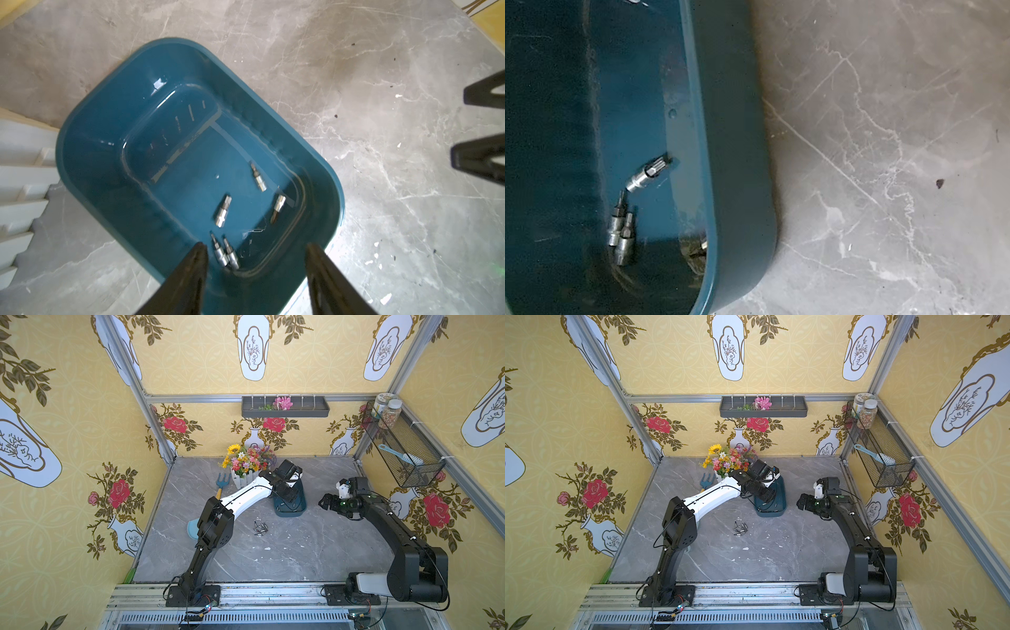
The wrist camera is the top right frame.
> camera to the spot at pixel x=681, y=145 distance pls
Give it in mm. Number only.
279
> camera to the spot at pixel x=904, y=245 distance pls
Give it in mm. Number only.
193
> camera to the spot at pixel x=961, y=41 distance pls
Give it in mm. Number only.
182
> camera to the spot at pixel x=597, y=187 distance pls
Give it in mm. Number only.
316
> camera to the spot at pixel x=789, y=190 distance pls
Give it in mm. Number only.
235
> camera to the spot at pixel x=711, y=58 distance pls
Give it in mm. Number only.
198
